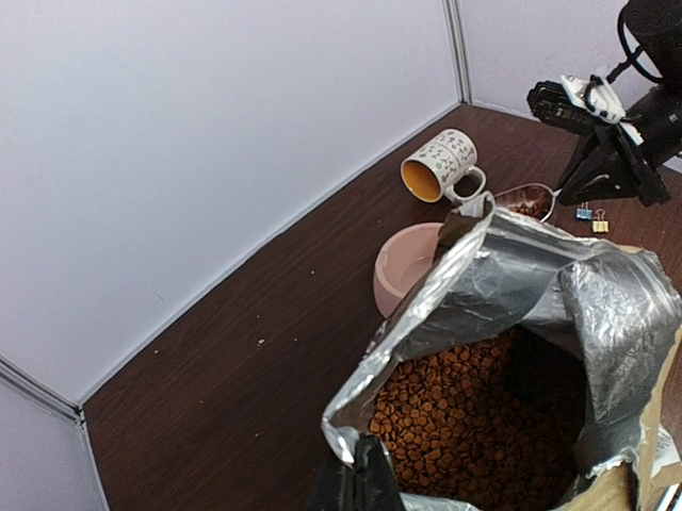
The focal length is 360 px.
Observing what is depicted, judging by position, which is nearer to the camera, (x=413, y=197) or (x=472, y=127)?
(x=413, y=197)

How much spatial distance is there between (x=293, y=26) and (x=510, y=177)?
474 millimetres

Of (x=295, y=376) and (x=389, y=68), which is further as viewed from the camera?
(x=389, y=68)

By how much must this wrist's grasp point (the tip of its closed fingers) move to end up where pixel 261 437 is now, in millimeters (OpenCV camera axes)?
(-112, 160, 313)

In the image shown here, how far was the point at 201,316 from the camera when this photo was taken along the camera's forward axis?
1.900ft

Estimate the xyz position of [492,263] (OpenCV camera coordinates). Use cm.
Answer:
(6.7, -0.2, 16.0)

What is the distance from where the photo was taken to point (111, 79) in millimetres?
388

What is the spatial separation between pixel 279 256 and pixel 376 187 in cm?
22.8

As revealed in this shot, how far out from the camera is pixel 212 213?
591mm

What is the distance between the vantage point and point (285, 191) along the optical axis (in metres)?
0.667

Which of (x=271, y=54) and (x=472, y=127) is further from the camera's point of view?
(x=472, y=127)

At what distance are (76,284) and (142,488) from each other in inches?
13.23

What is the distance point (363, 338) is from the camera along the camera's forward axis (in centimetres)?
46.6

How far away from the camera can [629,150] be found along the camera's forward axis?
0.208 m

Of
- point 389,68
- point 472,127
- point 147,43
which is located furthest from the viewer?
point 472,127

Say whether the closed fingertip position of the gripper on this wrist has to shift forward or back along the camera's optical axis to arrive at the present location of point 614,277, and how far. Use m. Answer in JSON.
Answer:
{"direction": "forward", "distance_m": 0.066}

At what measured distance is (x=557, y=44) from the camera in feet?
1.913

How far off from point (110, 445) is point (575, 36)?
1.159m

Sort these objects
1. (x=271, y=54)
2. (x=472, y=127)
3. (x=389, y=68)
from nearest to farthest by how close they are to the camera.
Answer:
(x=271, y=54)
(x=389, y=68)
(x=472, y=127)

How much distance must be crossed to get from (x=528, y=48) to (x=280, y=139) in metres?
0.597

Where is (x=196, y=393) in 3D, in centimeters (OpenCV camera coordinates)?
(-22.6, 18.6, 47.4)

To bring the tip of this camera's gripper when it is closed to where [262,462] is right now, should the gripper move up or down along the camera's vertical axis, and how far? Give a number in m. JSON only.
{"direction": "down", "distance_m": 0.183}

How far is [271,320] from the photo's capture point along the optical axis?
1.740 ft

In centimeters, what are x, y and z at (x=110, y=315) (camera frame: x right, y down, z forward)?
(-42.2, 8.5, 53.2)

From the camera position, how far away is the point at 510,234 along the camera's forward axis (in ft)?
0.457

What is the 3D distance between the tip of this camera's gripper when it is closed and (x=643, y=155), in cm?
29.9

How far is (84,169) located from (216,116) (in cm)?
22.8
